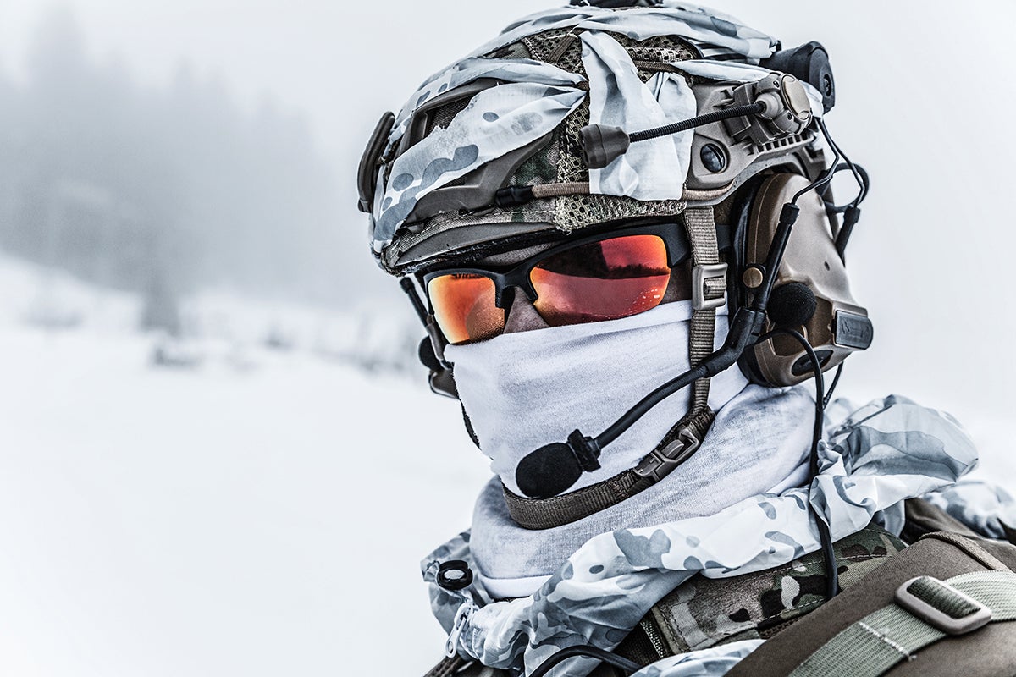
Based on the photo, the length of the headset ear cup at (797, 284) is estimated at 0.106 meters.
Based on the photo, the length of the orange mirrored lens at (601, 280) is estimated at 0.071 meters.
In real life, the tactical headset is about 0.250 meters long.
